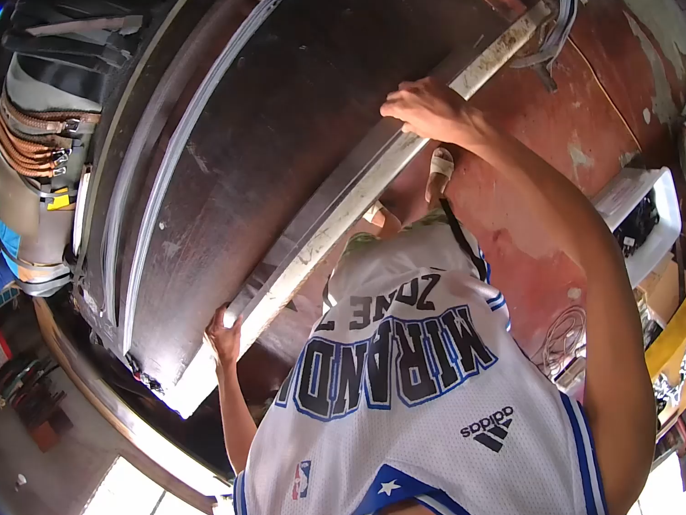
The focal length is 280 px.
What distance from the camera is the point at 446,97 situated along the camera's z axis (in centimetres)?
27.8

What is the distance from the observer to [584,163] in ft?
3.317

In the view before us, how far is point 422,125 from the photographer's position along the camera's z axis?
1.005ft

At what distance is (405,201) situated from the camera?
1.314 meters

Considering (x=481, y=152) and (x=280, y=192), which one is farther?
(x=280, y=192)

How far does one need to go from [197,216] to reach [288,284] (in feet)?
0.854

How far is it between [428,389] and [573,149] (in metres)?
1.522

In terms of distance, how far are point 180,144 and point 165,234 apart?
0.231 metres

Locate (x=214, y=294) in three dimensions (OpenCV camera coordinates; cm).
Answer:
(-30.9, 8.9, 62.3)

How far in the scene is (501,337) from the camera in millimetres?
267

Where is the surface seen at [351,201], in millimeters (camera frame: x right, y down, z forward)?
(15, -99, 492)

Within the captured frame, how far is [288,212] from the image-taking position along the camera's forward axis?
529 millimetres

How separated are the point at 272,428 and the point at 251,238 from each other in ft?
1.320

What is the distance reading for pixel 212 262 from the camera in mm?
595

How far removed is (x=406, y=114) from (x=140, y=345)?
42.45 inches

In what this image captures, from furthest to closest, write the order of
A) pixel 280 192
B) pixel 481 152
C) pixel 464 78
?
pixel 280 192 → pixel 464 78 → pixel 481 152

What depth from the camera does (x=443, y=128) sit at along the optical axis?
29.0 centimetres

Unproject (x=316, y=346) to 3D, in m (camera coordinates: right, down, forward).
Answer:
(-0.032, 0.107, 0.325)

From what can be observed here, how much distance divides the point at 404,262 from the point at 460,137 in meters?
0.224

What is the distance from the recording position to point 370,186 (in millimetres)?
481

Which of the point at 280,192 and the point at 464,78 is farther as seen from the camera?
the point at 280,192

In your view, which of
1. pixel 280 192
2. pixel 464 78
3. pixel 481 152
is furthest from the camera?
pixel 280 192
